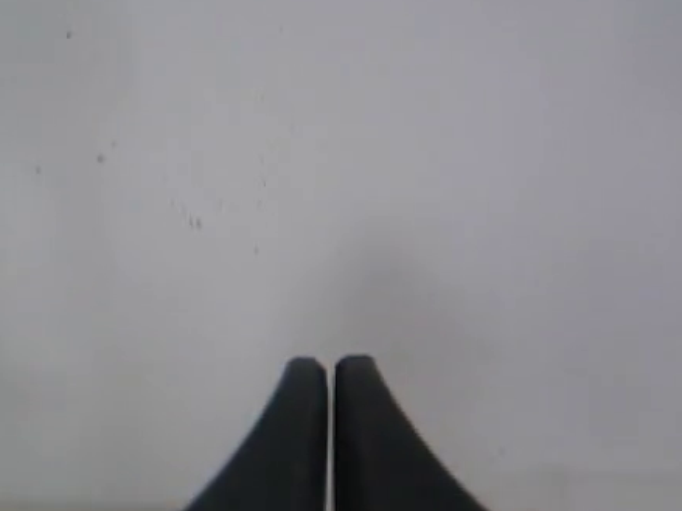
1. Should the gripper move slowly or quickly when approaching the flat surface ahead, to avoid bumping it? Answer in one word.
Slowly
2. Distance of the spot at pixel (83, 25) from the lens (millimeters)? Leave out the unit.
764
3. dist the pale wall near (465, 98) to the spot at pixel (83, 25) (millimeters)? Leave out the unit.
400
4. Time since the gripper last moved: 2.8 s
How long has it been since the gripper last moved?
It has been 2.8 seconds since the gripper last moved.
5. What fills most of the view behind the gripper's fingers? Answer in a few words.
A plain, pale surface with dark specks
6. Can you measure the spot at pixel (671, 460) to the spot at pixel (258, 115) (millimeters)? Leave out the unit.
467
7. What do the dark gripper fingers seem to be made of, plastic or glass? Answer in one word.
Plastic
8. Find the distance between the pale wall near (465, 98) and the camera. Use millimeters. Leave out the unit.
636
